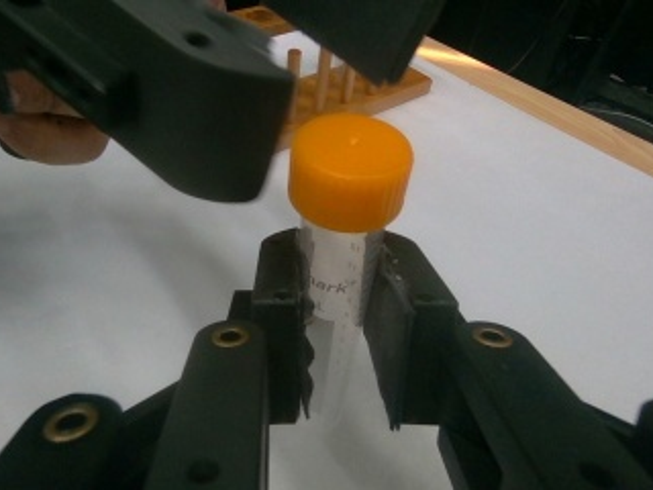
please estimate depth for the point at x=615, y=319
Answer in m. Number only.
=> 0.270
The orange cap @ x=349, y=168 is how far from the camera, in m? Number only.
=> 0.060
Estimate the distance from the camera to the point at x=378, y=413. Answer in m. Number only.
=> 0.213
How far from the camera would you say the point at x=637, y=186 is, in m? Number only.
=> 0.366
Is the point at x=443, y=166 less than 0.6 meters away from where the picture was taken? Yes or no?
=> yes
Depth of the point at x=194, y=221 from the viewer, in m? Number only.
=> 0.289
